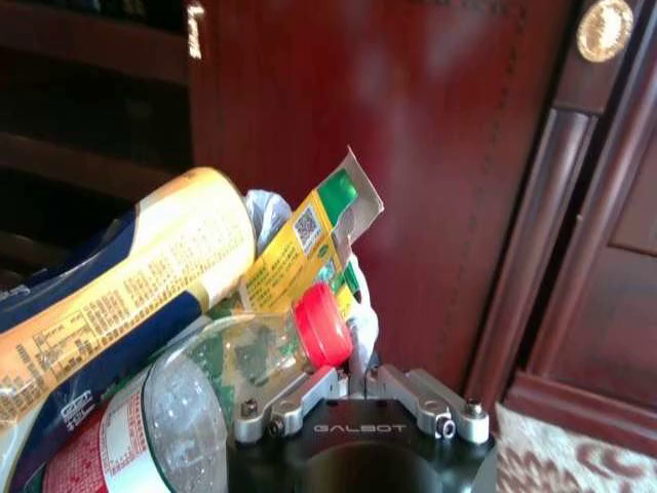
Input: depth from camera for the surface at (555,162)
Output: 0.393 m
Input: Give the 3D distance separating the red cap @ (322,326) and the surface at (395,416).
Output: 0.051 m
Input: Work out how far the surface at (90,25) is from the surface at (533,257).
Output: 0.667 m
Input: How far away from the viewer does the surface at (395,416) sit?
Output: 0.128 m
